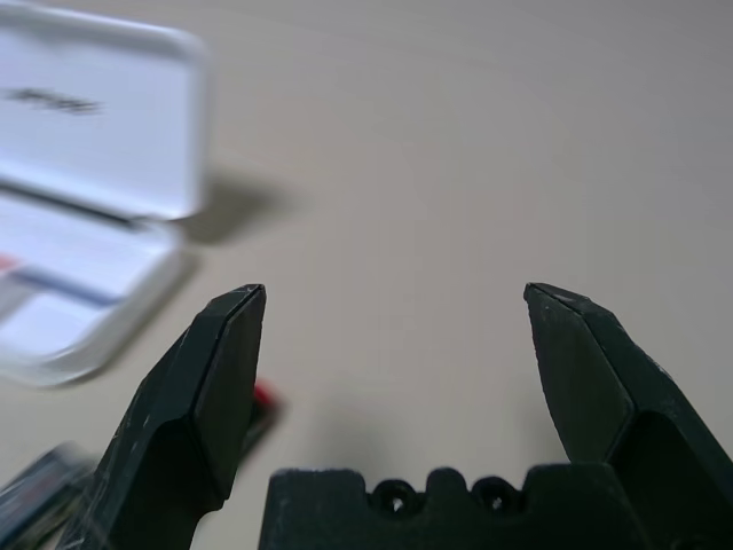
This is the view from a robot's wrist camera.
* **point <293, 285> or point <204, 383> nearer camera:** point <204, 383>
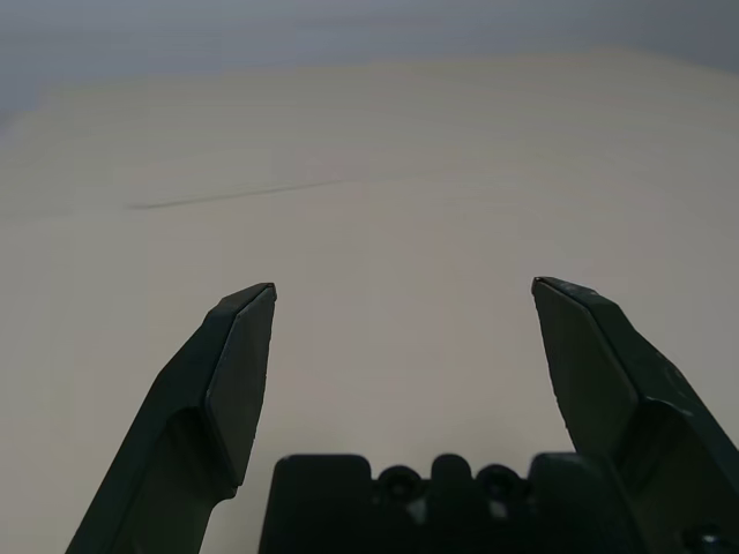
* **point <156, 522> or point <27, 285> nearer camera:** point <156, 522>
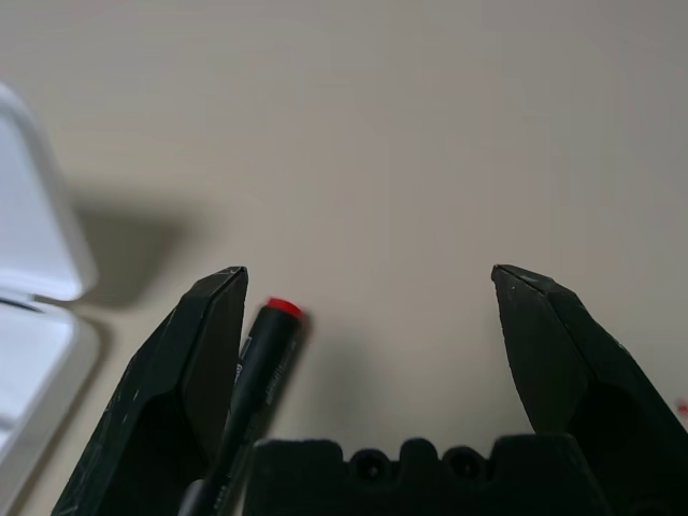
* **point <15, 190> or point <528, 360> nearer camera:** point <528, 360>
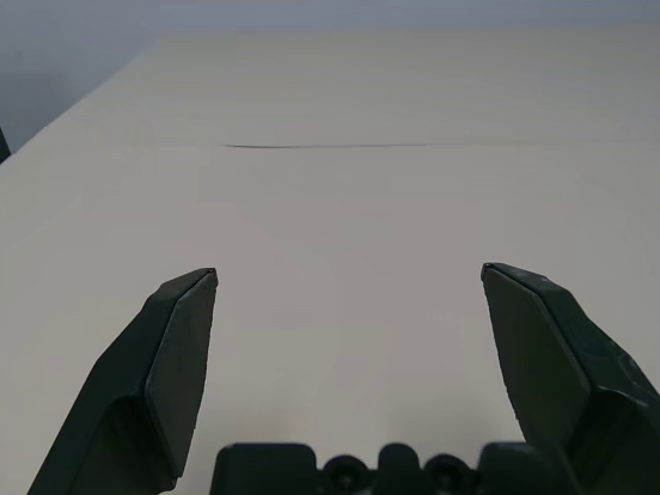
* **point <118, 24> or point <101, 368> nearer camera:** point <101, 368>
